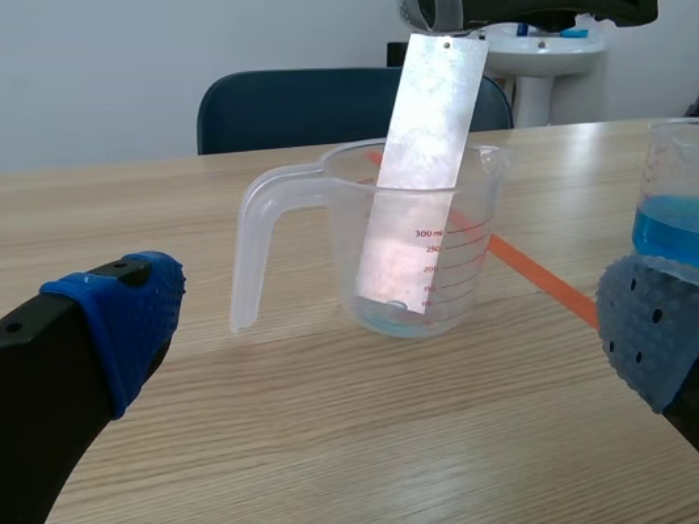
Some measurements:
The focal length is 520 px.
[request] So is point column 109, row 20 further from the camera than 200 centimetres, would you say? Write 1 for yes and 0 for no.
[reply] 0
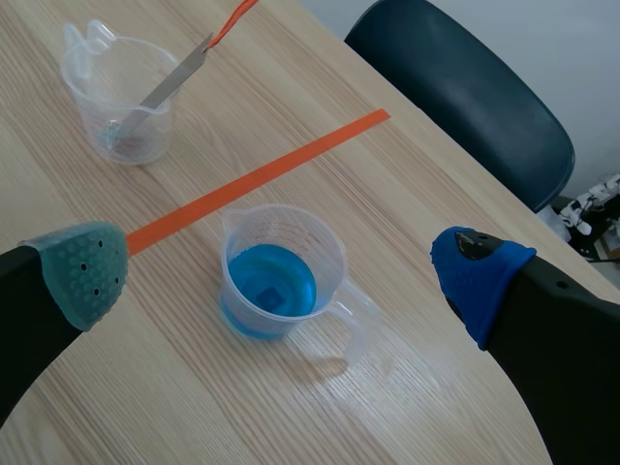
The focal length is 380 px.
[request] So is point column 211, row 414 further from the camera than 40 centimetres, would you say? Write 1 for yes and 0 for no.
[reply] 0
